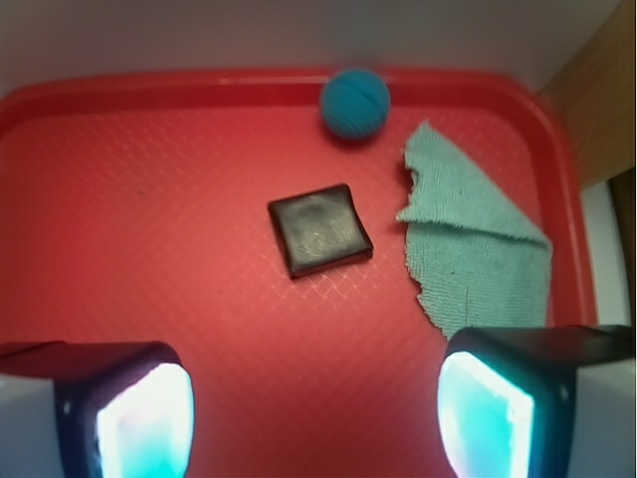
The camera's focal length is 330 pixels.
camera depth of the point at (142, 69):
21.1 cm
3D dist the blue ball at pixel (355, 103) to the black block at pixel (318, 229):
7.8 cm
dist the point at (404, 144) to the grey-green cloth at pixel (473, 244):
7.6 cm
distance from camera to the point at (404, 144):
21.3 cm
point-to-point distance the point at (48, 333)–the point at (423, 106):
28.0 cm
